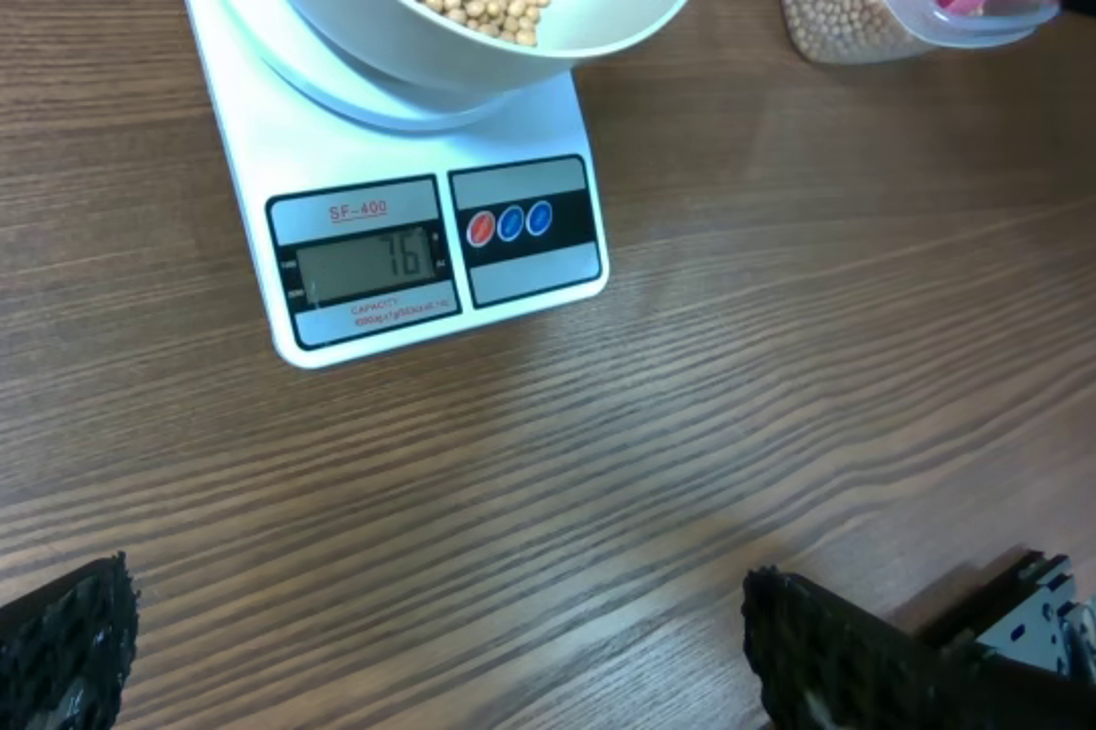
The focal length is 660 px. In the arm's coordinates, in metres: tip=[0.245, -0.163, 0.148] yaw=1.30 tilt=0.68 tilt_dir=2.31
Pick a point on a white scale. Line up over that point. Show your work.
White scale: at (421, 195)
Where the gripper would land: (279, 500)
Gap right in the image: about 0.046 m
Gap up in the image: about 0.116 m
Image right, in the arm's axes = (cos(yaw), sin(yaw)) = (cos(1.30), sin(1.30)) = (0.267, 0.964)
Image up, in the arm's axes = (-sin(yaw), cos(yaw)) = (-0.964, 0.267)
Move = gap right * image right + gap up * image up = 0.046 * (0.267, 0.964) + 0.116 * (-0.964, 0.267) = (-0.100, 0.075) m
New position = tip + move = (0.245, -0.163) + (-0.100, 0.075) = (0.145, -0.088) m
Distance to move = sqrt((-0.100)^2 + 0.075^2) = 0.125 m
Lined up already (within 0.02 m)? 0.125 >= 0.02, so no
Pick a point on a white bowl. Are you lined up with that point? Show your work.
White bowl: at (388, 31)
Where the gripper would land: (279, 500)
Gap right in the image: about 0.012 m
Gap up in the image: about 0.137 m
Image right, in the arm's axes = (cos(yaw), sin(yaw)) = (cos(1.30), sin(1.30)) = (0.267, 0.964)
Image up, in the arm's axes = (-sin(yaw), cos(yaw)) = (-0.964, 0.267)
Move = gap right * image right + gap up * image up = 0.012 * (0.267, 0.964) + 0.137 * (-0.964, 0.267) = (-0.129, 0.048) m
New position = tip + move = (0.245, -0.163) + (-0.129, 0.048) = (0.116, -0.115) m
Distance to move = sqrt((-0.129)^2 + 0.048^2) = 0.138 m
Lined up (within 0.02 m)? 0.138 >= 0.02, so no
